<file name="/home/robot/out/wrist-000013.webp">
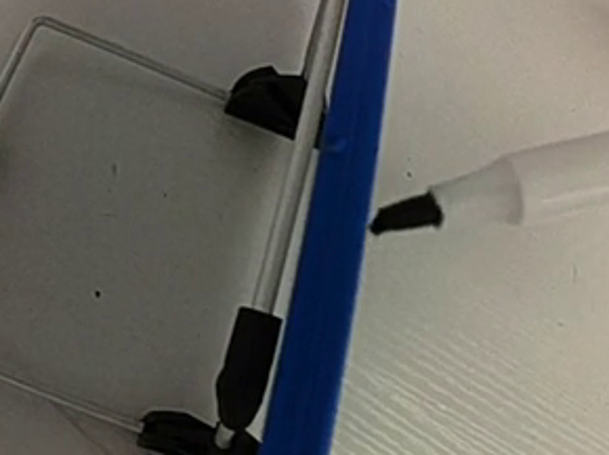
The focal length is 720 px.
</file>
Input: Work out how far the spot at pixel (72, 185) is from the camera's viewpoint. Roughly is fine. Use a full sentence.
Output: The distance from the camera to the spot at pixel (72, 185) is 287 mm.
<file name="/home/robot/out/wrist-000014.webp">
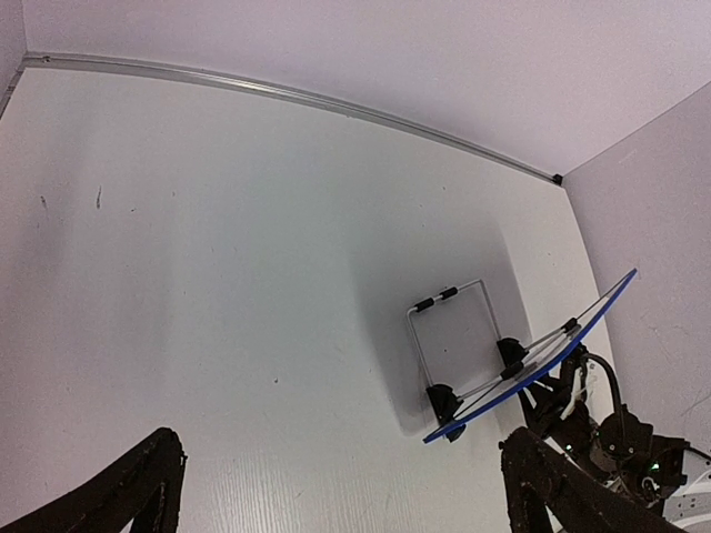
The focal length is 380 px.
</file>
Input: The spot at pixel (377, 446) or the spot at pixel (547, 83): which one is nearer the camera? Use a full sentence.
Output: Comparing the spot at pixel (377, 446) with the spot at pixel (547, 83), the nearer to the camera is the spot at pixel (377, 446).
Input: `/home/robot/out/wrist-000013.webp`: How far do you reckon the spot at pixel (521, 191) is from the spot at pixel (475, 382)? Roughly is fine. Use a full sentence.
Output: A straight line from the spot at pixel (521, 191) to the spot at pixel (475, 382) would be 272 mm long.
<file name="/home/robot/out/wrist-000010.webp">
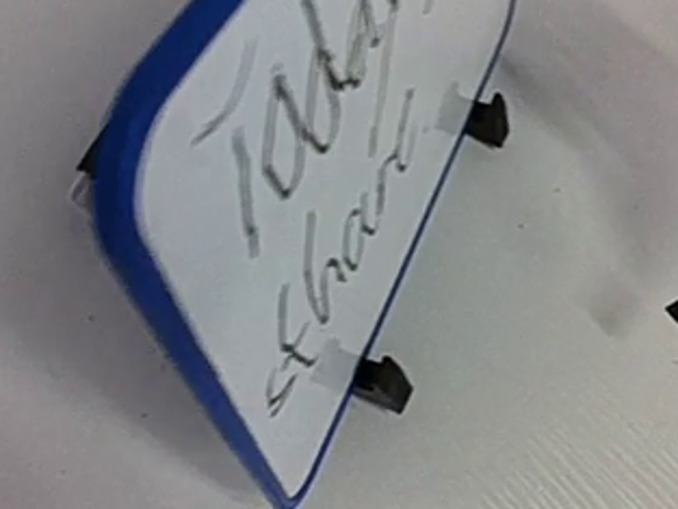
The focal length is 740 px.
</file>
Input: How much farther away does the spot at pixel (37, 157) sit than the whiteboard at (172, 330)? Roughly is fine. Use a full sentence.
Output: Relative to the camera, the spot at pixel (37, 157) is deeper than the whiteboard at (172, 330) by 194 mm.
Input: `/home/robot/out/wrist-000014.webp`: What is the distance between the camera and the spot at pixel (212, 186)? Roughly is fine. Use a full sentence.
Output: The spot at pixel (212, 186) lies at roughly 407 mm from the camera.
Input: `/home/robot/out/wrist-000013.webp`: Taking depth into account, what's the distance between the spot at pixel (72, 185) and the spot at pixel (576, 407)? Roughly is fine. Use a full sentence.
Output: From the spot at pixel (72, 185) to the spot at pixel (576, 407) it is 267 mm.
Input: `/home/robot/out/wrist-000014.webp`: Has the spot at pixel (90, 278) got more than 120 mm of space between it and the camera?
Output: yes
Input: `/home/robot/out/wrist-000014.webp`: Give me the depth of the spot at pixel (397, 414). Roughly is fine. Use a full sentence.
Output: The photo places the spot at pixel (397, 414) at a depth of 406 mm.
